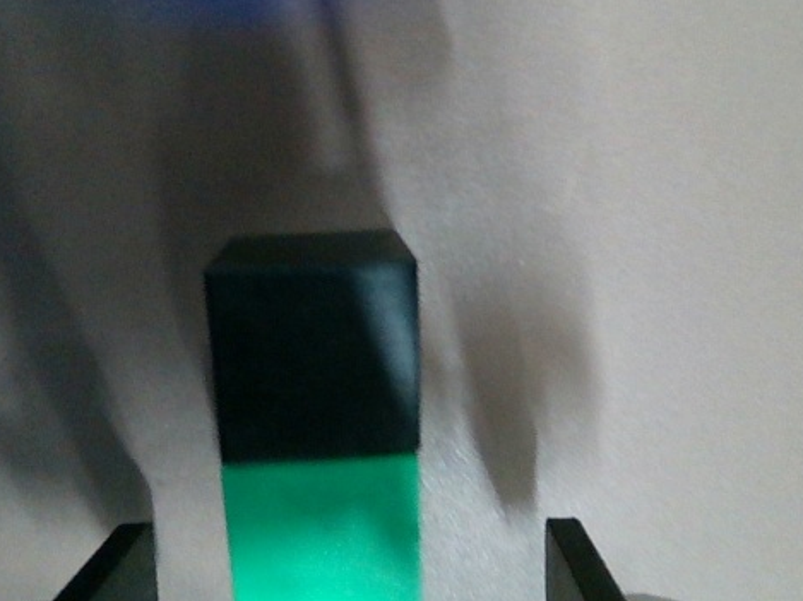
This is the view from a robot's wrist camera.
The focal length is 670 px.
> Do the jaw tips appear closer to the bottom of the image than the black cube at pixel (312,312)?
yes
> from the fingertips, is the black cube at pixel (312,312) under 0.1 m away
yes
